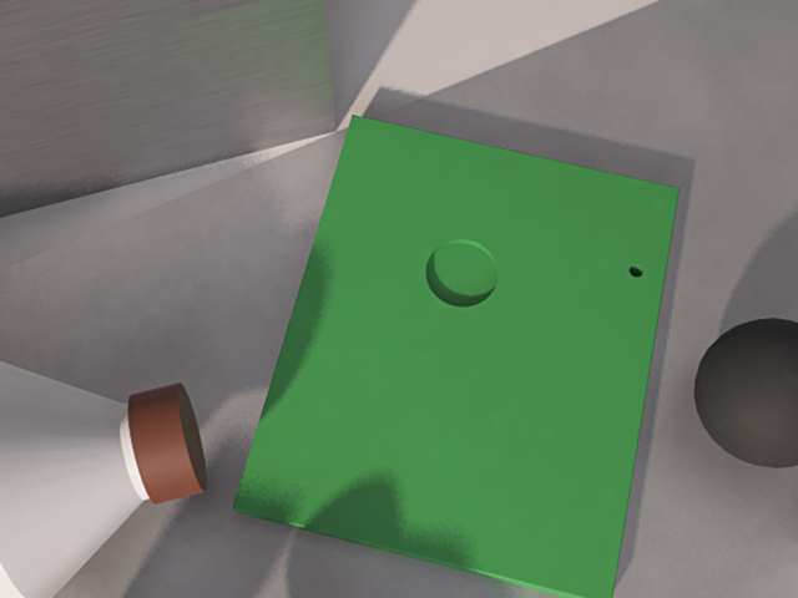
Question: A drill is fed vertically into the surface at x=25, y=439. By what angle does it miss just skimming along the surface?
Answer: 56°

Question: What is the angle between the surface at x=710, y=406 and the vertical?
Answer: 11°

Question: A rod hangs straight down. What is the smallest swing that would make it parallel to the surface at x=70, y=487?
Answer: 48°

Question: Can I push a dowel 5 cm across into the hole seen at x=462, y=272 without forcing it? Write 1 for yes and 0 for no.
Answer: 0

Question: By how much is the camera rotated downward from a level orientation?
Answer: 70°

